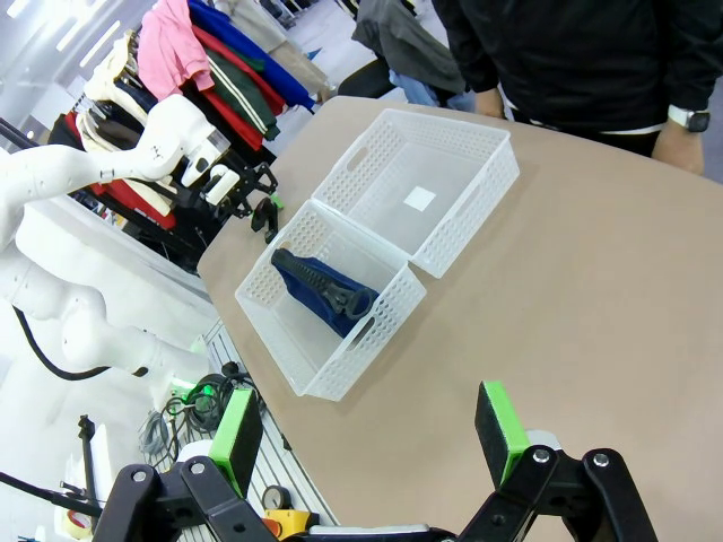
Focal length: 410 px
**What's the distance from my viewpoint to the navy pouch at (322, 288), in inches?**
23

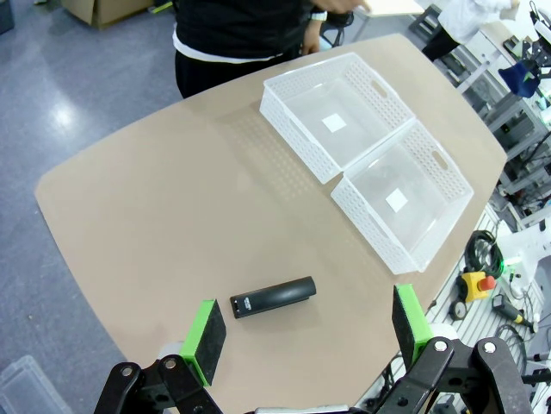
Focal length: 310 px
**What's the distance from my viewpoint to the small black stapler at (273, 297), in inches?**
16

